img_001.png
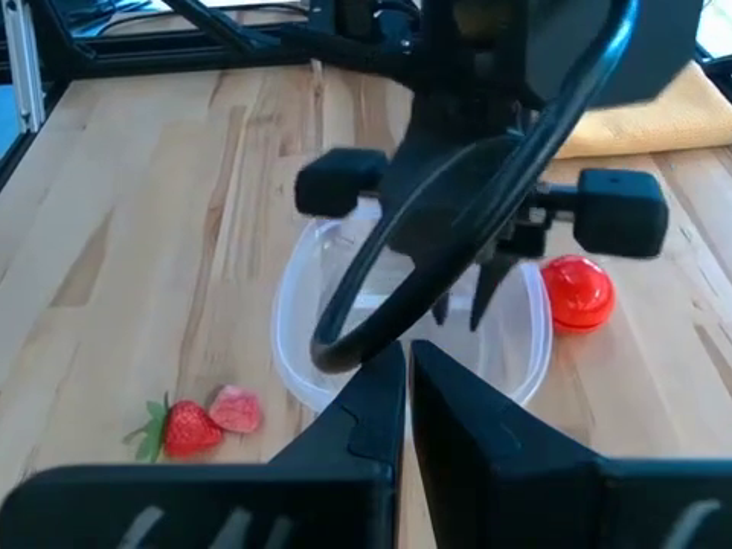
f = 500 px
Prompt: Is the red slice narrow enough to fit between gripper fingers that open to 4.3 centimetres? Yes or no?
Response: Yes

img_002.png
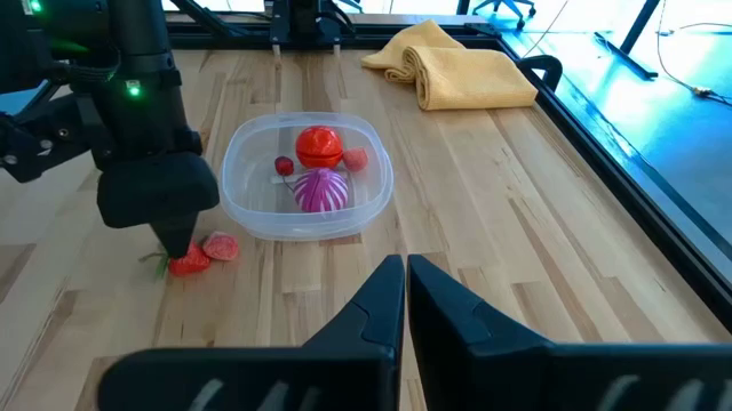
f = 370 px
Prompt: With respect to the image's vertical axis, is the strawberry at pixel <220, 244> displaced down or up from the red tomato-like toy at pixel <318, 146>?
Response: down

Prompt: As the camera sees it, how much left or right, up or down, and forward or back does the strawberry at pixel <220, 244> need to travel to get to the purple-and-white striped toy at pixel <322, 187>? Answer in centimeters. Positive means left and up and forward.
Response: -9, 6, 4

